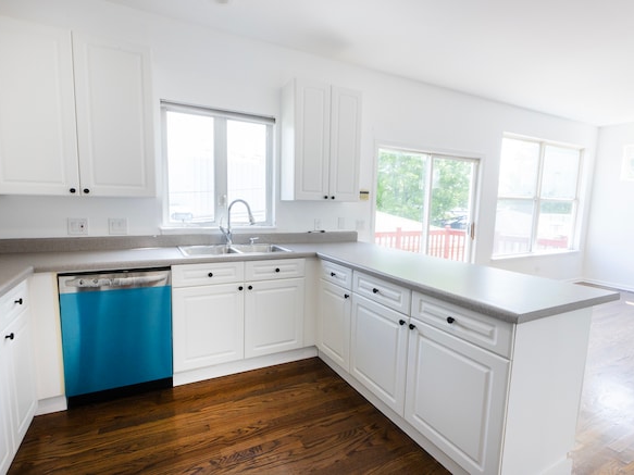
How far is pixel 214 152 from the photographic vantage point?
107 inches

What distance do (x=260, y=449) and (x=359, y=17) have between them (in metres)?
2.79

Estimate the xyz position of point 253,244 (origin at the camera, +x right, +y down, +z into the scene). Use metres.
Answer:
(-0.54, 0.06, 2.78)

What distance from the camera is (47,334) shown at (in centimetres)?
182

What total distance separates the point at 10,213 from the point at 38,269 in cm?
69

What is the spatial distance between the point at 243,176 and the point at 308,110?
0.78m

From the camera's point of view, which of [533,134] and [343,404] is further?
[533,134]

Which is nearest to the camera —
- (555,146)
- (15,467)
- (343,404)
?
(15,467)

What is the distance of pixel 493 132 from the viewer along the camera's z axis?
4165 mm

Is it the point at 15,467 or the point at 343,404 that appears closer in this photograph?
the point at 15,467

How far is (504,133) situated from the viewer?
169 inches

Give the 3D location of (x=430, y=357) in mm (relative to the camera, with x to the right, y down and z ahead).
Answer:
(540, 573, 1578)

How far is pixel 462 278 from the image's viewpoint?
67.8 inches

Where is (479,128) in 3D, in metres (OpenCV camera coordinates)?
(1.98, -1.33, 4.04)

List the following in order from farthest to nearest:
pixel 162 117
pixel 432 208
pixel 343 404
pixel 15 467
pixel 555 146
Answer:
pixel 555 146, pixel 432 208, pixel 162 117, pixel 343 404, pixel 15 467

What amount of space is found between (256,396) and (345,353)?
2.13 ft

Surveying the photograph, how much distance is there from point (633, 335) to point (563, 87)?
2667 mm

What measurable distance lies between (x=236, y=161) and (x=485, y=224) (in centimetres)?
321

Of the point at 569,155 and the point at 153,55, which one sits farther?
the point at 569,155

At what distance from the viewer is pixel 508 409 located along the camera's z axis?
49.9 inches

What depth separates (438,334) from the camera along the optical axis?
153cm

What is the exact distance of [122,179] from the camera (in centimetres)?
213

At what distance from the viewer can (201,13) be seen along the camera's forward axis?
7.65 ft
